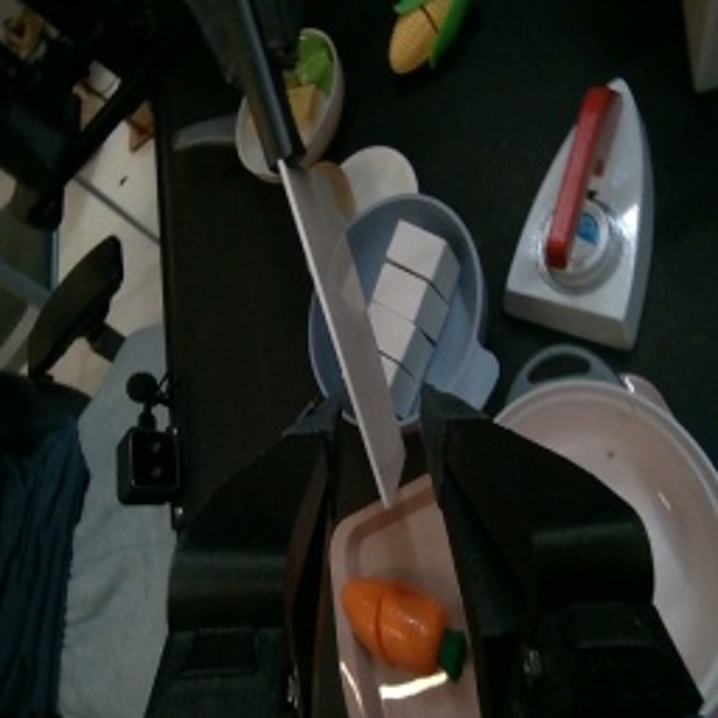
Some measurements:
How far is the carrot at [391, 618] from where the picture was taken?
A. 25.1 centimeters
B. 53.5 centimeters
A.
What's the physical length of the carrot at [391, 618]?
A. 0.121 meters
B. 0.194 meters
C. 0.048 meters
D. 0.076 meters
D.
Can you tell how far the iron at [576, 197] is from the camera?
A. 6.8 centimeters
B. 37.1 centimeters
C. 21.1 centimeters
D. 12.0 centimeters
C.
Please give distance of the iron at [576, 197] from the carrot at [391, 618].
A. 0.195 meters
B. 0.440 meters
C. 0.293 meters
A.
